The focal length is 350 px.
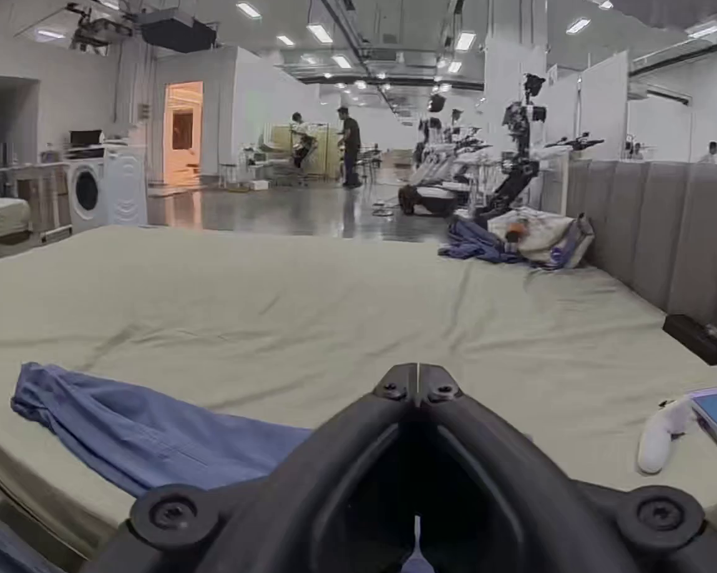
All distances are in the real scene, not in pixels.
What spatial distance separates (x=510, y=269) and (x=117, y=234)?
146.1 cm

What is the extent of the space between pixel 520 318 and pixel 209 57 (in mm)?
7907

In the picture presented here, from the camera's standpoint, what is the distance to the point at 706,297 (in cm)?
47.8

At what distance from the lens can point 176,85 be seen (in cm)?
622.7

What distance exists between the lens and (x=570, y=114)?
2880 mm

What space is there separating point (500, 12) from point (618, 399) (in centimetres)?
674.7

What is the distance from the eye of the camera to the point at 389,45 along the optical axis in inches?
258.68

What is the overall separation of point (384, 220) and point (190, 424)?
386.5 centimetres

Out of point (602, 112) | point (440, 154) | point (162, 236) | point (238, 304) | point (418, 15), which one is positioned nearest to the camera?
point (238, 304)

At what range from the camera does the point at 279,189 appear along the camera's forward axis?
20.838 ft

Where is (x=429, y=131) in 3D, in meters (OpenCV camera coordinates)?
(0.819, -1.854, 3.903)

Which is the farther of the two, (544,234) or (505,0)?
(505,0)

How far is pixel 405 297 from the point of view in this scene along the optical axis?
0.781 m

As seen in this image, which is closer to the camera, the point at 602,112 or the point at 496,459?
the point at 496,459

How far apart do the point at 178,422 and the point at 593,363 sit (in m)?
0.604

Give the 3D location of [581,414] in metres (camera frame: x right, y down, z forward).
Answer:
(0.283, 0.183, 0.393)

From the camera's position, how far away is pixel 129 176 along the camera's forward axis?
9.028ft

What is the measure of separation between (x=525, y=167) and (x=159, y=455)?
2847mm

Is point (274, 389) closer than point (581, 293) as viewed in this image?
Yes

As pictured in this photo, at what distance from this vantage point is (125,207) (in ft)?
9.130

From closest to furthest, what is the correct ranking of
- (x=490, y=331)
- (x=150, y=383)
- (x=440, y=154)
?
1. (x=150, y=383)
2. (x=490, y=331)
3. (x=440, y=154)

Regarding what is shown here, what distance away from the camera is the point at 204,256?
3.367 ft

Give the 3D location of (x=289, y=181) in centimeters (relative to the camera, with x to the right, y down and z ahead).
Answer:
(-141.4, -203.6, 677.2)
